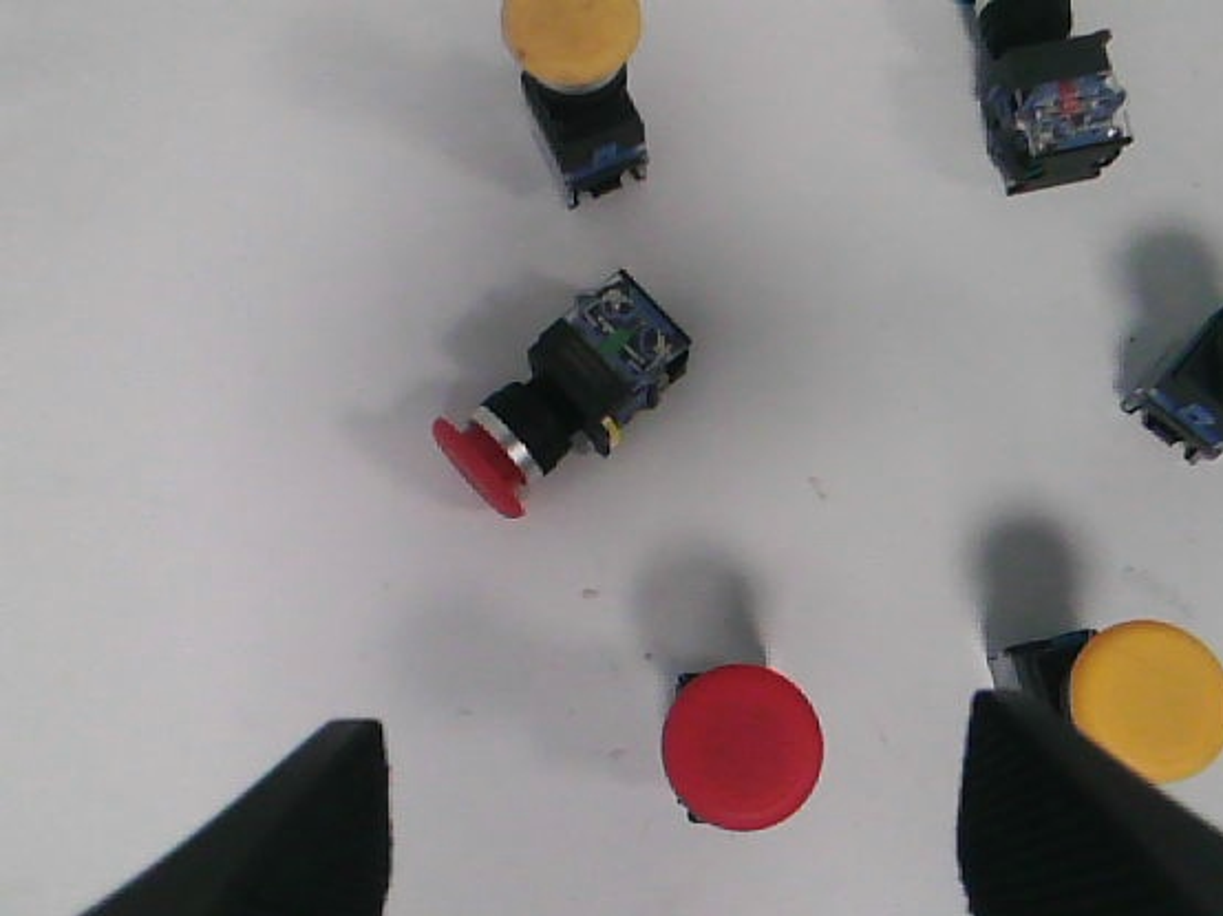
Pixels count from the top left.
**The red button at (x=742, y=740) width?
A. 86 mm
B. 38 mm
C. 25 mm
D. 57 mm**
B

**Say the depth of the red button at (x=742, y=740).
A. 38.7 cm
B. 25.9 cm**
B

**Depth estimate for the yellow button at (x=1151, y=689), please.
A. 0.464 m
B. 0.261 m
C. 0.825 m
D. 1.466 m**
B

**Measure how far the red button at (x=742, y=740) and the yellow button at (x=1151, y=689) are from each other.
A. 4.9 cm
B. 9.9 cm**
B

